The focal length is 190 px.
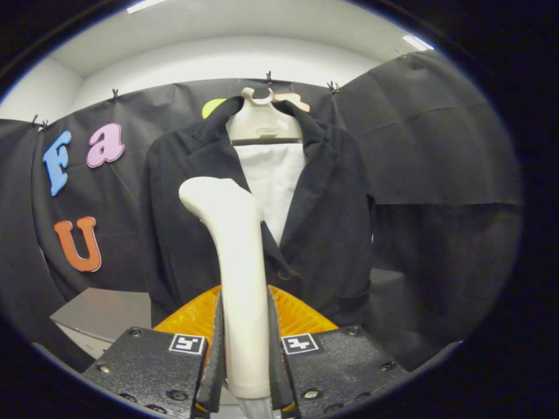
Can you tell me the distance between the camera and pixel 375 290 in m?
0.892

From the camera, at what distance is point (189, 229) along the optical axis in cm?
24.2

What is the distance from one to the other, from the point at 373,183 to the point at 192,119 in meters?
0.871

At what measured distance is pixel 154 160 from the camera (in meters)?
0.249

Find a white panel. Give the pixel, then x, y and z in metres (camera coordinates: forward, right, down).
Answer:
[275, 180], at (0.291, -0.006, -0.052)

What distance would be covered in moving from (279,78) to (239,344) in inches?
45.72

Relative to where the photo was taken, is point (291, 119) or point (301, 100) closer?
point (291, 119)

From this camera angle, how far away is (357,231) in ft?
1.084

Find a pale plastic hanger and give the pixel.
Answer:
(261, 125)

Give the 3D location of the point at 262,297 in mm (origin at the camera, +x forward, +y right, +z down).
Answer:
(109, -9, 65)

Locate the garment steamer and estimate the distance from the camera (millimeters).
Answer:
[234,262], 118 millimeters

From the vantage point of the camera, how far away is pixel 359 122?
804 millimetres

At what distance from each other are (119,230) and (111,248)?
0.351 feet

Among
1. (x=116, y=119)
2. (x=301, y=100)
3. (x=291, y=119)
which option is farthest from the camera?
(x=301, y=100)

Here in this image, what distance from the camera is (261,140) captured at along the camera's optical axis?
31.1cm

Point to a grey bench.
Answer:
(103, 311)

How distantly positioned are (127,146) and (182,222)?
0.637 m

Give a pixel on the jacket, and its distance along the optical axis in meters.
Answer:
(330, 233), 0.310 meters

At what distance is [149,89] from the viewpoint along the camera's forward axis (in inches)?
20.44

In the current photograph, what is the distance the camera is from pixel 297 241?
0.287m

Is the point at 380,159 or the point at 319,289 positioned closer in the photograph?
the point at 319,289

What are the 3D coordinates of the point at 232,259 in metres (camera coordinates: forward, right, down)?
(0.119, -0.031, 0.038)
